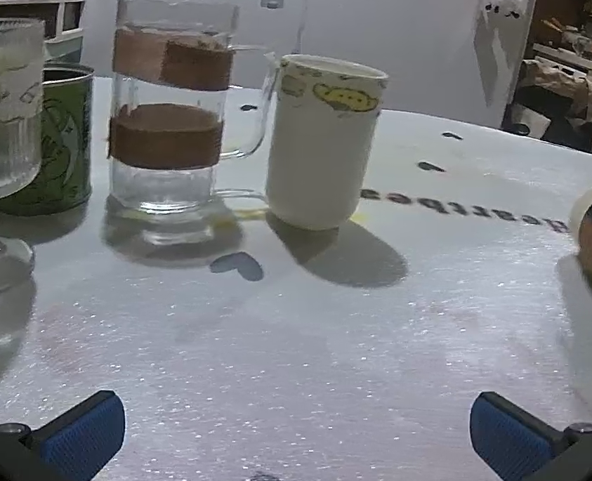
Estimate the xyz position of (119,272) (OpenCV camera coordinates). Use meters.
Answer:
(-0.090, 0.016, 0.258)

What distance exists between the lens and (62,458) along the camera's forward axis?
0.100 m

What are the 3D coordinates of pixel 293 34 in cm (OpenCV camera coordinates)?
(-0.5, -51.6, 124.5)

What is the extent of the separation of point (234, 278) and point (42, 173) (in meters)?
0.137

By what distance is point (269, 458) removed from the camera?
0.554ft

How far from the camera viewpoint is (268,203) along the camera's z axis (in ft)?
1.092

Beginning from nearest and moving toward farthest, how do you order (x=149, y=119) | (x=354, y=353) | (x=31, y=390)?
(x=31, y=390)
(x=354, y=353)
(x=149, y=119)

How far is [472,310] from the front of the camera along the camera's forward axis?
27.7 centimetres

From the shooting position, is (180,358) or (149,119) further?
(149,119)

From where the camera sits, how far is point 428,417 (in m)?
0.198

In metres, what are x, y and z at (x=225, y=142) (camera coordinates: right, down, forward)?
(-0.065, -0.090, 0.476)

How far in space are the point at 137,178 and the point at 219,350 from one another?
5.72 inches

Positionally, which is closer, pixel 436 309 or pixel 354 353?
pixel 354 353

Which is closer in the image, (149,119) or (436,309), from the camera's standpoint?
(436,309)

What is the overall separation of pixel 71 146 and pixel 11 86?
110 mm

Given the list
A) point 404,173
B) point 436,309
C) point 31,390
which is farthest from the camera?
point 404,173

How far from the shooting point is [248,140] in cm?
49.0

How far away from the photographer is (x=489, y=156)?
59.3 centimetres

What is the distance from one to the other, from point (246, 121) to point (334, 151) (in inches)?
10.65

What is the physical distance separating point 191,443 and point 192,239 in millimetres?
152

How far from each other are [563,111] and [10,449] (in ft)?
5.336

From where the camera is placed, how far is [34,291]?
0.231m

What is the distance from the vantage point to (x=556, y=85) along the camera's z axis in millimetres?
1365
